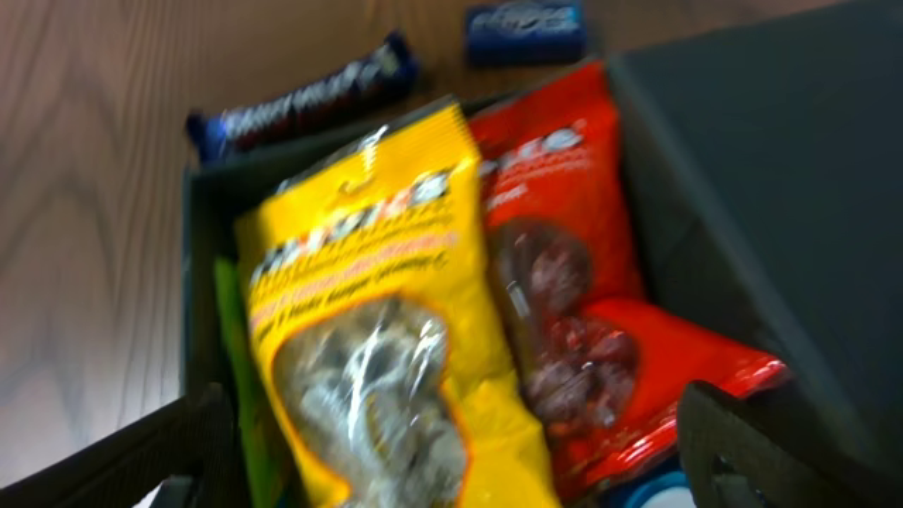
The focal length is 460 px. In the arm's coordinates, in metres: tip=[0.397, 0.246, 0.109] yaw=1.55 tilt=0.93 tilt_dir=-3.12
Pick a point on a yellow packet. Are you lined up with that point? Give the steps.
Yellow packet: at (412, 431)
Where the gripper would land if lowered straight down: (455, 444)
Offset right in the image: about -0.013 m
Offset up in the image: about 0.004 m
Image right, in the arm's axes = (cos(yaw), sin(yaw)) = (cos(1.55), sin(1.55)) = (0.021, 1.000)
Image up, in the arm's axes = (-sin(yaw), cos(yaw)) = (-1.000, 0.021)
Move = offset right * image right + offset up * image up = -0.013 * (0.021, 1.000) + 0.004 * (-1.000, 0.021) = (-0.004, -0.013) m
Target = tip + move = (0.397, 0.246) + (-0.004, -0.013) = (0.393, 0.233) m
Length of the move = sqrt((-0.004)^2 + (-0.013)^2) = 0.014 m
Lined up (within 0.02 m)? 0.014 < 0.02, so yes
